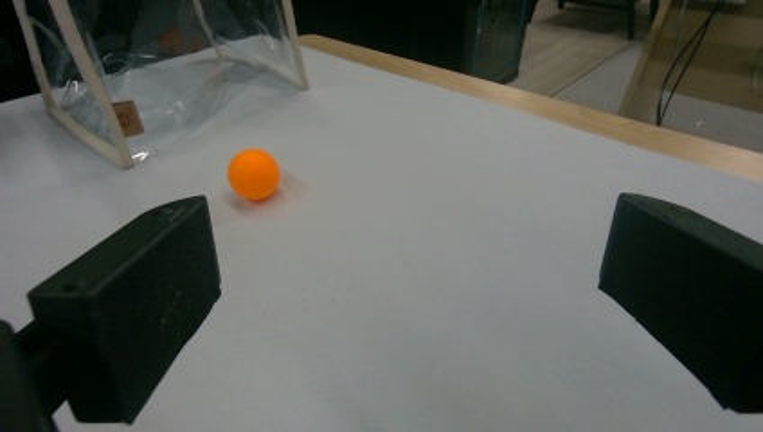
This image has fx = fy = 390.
Q: the ball how wide
Report lengths in mm. Just the number.
A: 39
Q: Estimate the distance between the camera and the ball. Report lengths in mm. Just the number.
A: 299
